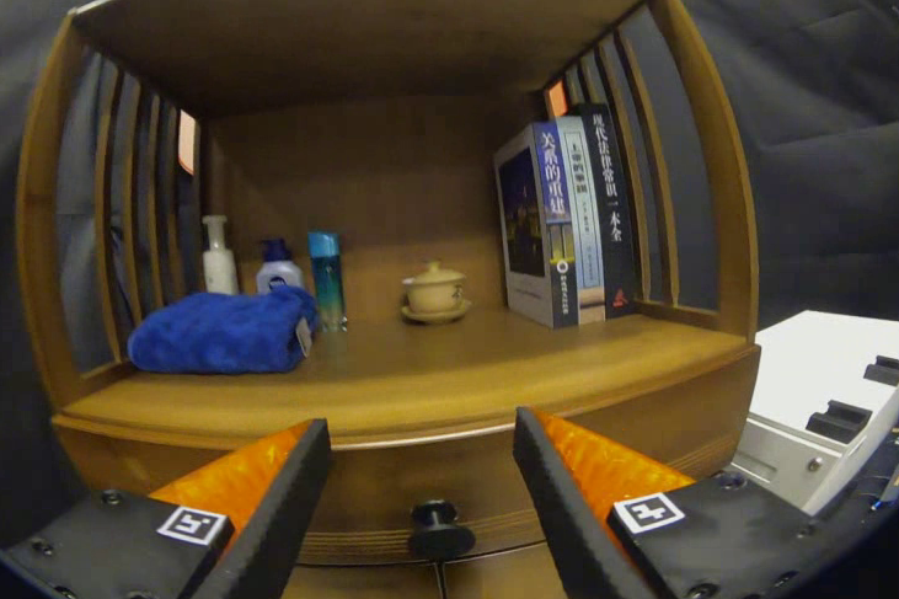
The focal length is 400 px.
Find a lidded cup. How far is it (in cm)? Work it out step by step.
Pixel: (434, 292)
Endpoints: (402, 292), (464, 292)
Size in pixels = 464 - 402 = 62 px
Actual size: about 7.9 cm
Depth = focal length * actual size / size in pixels = 400 * 7.9 / 62 = 51.0 cm
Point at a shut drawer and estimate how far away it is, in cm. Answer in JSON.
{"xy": [406, 490], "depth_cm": 20.0}
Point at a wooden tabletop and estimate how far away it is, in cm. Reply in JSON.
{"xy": [418, 372], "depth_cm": 32.0}
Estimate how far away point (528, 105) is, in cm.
59.2
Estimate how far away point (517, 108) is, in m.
0.591
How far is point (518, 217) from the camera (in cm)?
48.7
